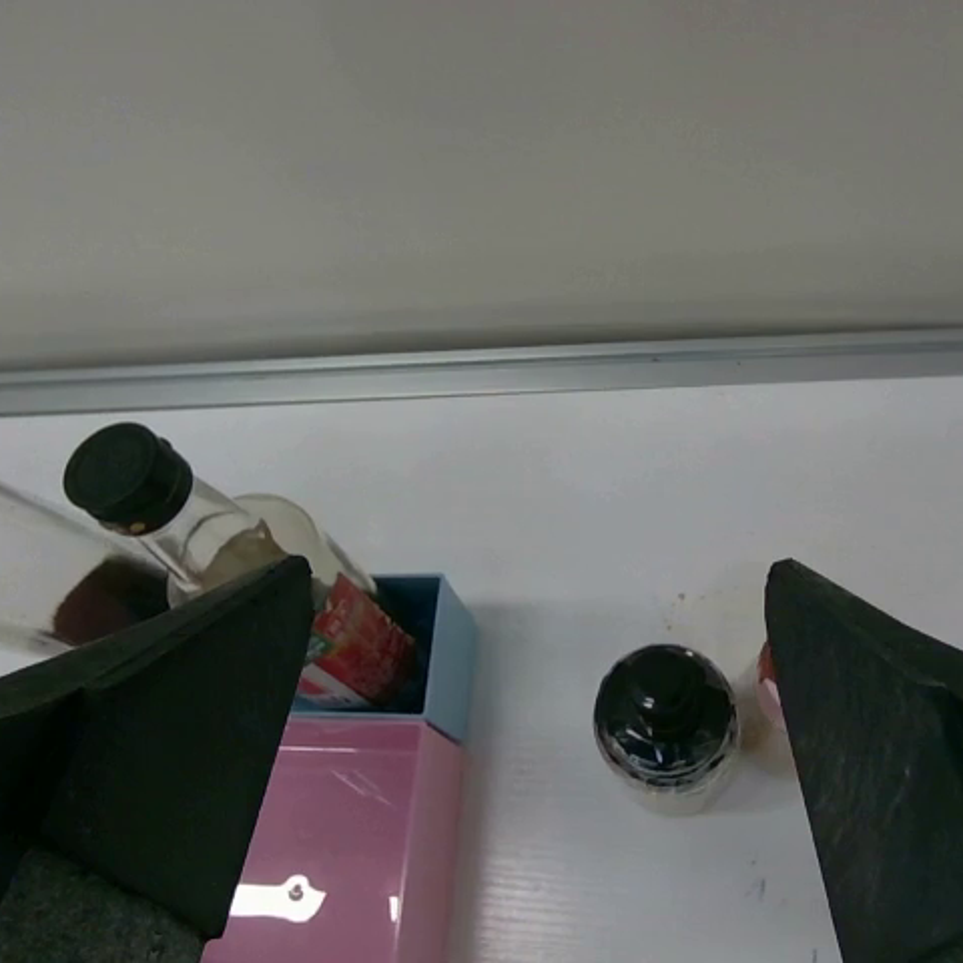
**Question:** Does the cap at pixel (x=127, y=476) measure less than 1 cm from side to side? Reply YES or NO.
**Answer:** NO

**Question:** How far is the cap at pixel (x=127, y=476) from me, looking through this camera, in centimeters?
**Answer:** The estimated depth of the cap at pixel (x=127, y=476) from the camera is 23.7 cm.

